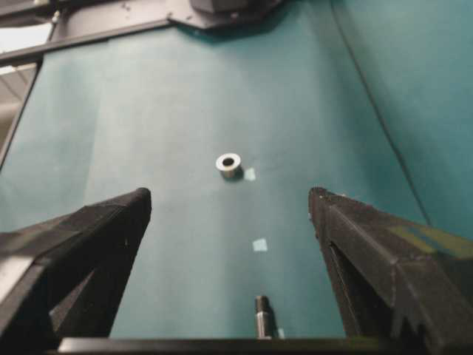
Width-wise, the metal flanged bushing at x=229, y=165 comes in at 2.6 centimeters.
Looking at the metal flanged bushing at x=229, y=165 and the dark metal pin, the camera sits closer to the dark metal pin.
